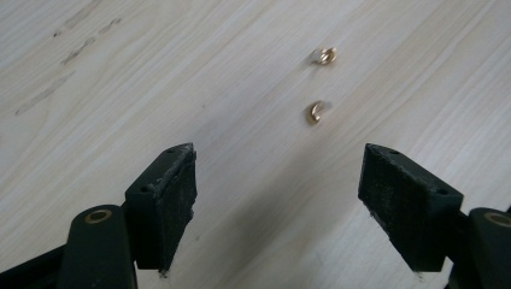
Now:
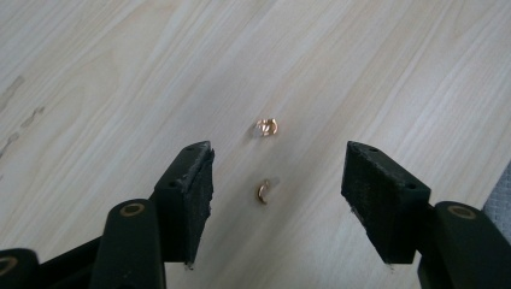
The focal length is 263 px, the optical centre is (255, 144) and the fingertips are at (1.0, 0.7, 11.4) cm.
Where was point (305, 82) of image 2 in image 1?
[366, 23]
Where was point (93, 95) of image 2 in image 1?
[166, 13]
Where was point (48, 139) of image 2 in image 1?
[120, 45]
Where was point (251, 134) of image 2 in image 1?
[309, 61]
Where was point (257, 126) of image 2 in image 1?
[315, 55]
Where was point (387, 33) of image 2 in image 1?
out of view
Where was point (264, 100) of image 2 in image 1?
[324, 35]
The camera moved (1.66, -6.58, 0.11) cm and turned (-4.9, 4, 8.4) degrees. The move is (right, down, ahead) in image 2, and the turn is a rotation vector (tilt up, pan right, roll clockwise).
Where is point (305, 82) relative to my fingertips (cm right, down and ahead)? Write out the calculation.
Match in image 1: (366, 23)
Lens distortion: small
Without the rotation = (366, 23) rotated by (4.9, -4, -8.4) degrees = (329, -16)
Disparity in y = -16 - 82 = -98 px
Pixels from centre = -16 - 144 = -160 px
Depth = (focal length * move down - pixels from centre * move ahead) / disparity = (263 * (-6.58) - (-160) * 0.11) / (-98) = (-1730.54 - (-17.6)) / (-98) = -1712.94 / (-98) = 17.5 cm
Right of the camera = (x - centre x) * depth / focal length = (305 - 255) * 17.5 / 263 = 3.3 cm
Down from the camera = (y - centre y) * depth / focal length = (82 - 144) * 17.5 / 263 = -4.1 cm
From the fingertips = (right, down, depth) - fingertips = (3.3, -4.1, 17.5) - (1.0, 0.7, 11.4) = (2.3, -4.8, 6.1) cm
If I closed now, would that point be between the fingertips? no
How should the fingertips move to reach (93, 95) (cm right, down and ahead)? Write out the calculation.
Match in image 1: (166, 13)
Lens distortion: small
Without the rotation = (166, 13) rotated by (4.9, -4, -8.4) degrees = (119, -4)
Disparity in y = -4 - 95 = -99 px
Pixels from centre = -4 - 144 = -148 px
Depth = (focal length * move down - pixels from centre * move ahead) / disparity = (263 * (-6.58) - (-148) * 0.11) / (-99) = (-1730.54 - (-16.28)) / (-99) = -1714.26 / (-99) = 17.3 cm
Right of the camera ≈ -10.8 cm
Down from the camera ≈ -3.3 cm
From the fingertips = (right, down, depth) - fingertips = (-10.8, -3.3, 17.3) - (1.0, 0.7, 11.4) = (-11.8, -4.0, 5.9) cm
If I closed now, would that point be between the fingertips? no
